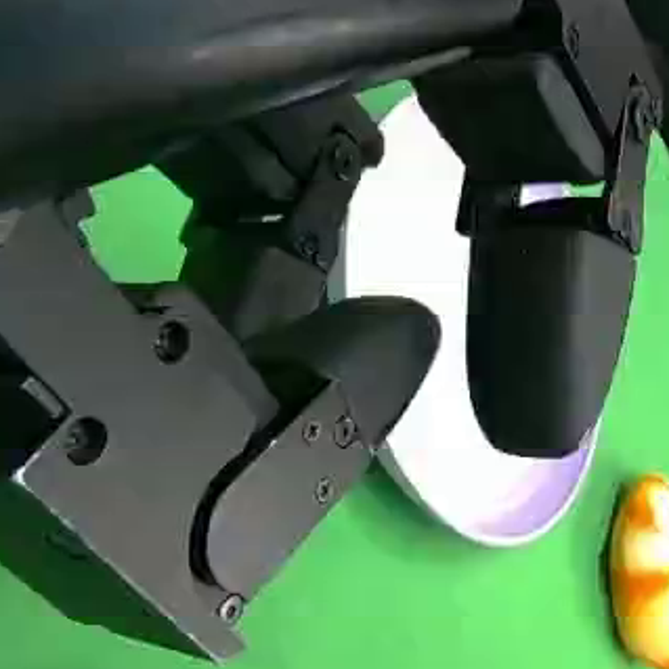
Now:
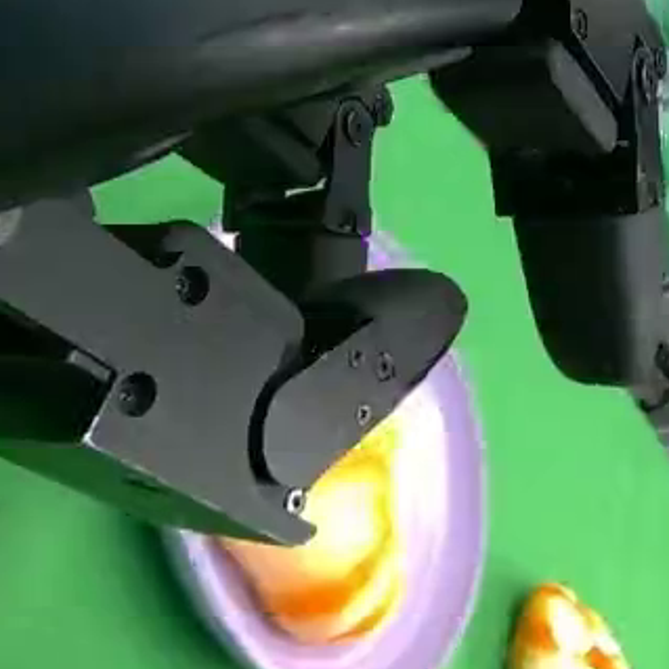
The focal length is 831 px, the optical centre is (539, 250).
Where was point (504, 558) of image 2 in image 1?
[612, 450]
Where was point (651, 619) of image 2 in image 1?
out of view
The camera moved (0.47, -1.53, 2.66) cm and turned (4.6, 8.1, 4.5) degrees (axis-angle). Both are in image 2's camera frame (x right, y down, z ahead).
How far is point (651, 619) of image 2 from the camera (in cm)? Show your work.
In image 1: out of view, so can't triangulate
Depth by eye ~ 67.2 cm
